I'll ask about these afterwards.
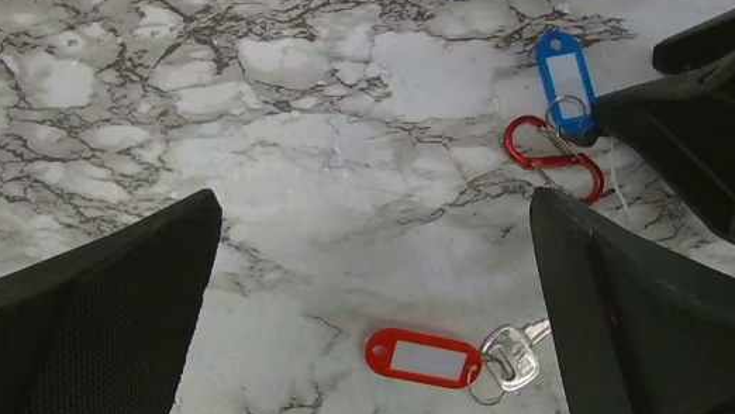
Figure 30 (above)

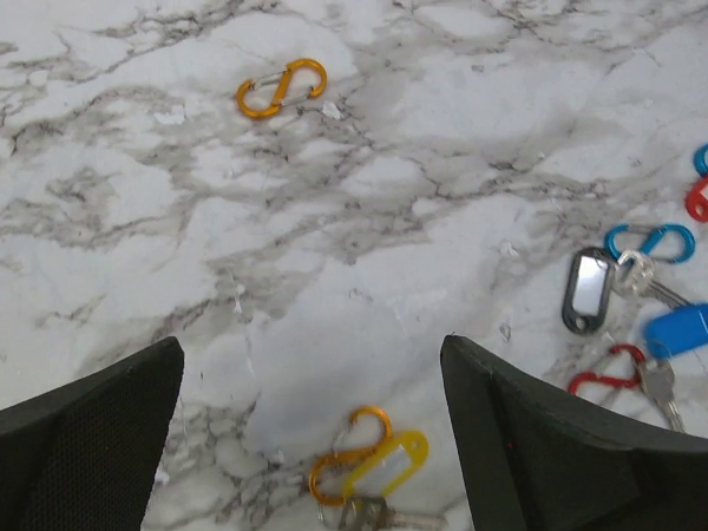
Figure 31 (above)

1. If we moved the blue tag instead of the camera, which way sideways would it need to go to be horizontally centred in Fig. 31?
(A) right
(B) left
B
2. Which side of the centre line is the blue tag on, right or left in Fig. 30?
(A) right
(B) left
A
